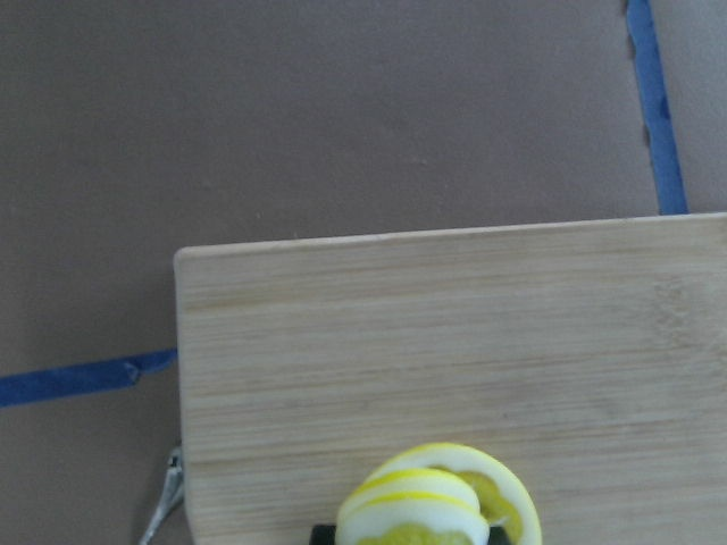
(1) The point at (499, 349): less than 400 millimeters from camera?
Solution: yep
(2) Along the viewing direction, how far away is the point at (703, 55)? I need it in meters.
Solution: around 0.19 meters
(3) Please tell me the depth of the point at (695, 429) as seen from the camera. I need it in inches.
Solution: around 7 inches
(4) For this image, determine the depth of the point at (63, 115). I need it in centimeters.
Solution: around 18 centimeters
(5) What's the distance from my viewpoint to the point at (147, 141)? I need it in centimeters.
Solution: around 18 centimeters
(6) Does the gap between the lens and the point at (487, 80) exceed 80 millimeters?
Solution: yep
